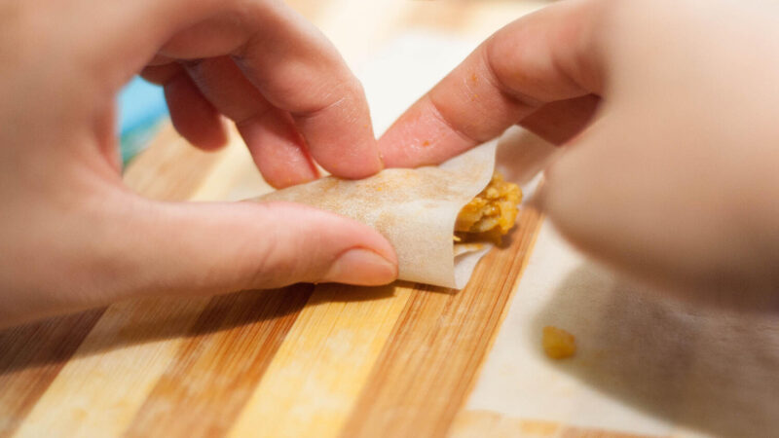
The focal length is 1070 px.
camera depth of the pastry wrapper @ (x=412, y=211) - 23.4 cm
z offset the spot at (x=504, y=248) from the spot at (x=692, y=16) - 4.1 cm
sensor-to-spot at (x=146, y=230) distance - 20.3 cm
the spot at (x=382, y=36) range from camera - 31.9 cm
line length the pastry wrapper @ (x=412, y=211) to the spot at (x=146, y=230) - 6.0 cm
